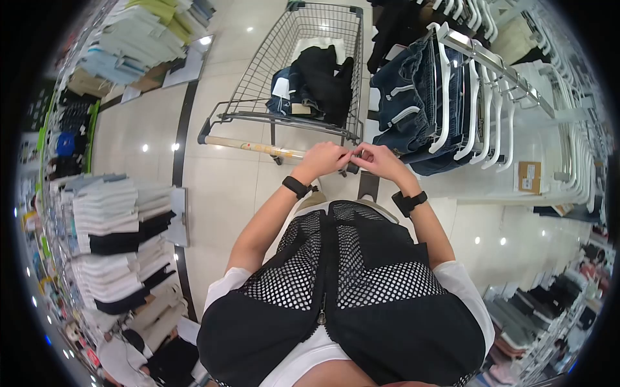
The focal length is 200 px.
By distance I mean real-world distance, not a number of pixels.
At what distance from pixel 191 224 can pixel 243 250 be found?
1.490 m

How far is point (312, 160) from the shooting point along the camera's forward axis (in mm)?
484

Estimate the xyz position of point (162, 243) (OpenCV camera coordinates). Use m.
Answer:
(-1.079, 0.304, 1.039)

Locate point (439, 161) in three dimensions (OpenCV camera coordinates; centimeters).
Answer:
(35.9, -11.4, 50.2)

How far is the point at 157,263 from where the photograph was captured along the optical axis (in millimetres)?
952

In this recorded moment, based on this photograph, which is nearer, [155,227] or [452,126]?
[452,126]

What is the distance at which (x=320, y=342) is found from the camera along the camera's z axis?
0.168m

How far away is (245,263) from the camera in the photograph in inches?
15.65

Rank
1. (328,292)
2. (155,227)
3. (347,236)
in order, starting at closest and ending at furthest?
(328,292), (347,236), (155,227)

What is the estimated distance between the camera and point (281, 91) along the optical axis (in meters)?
0.782

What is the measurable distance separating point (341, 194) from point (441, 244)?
105.0 centimetres

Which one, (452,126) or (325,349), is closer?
(325,349)

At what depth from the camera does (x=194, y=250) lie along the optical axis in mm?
1572

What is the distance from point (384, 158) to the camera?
0.442 meters

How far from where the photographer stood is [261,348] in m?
0.162

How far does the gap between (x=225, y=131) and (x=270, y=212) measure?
1102 mm

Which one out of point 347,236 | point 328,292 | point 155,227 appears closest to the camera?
point 328,292

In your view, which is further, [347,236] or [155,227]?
[155,227]

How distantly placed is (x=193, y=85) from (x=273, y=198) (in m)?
1.785

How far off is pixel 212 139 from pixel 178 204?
1.233m

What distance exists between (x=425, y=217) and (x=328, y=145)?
293mm

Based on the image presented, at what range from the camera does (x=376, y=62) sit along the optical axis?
27.37 inches

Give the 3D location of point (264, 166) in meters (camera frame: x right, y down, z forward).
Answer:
(-0.408, -0.251, 1.453)
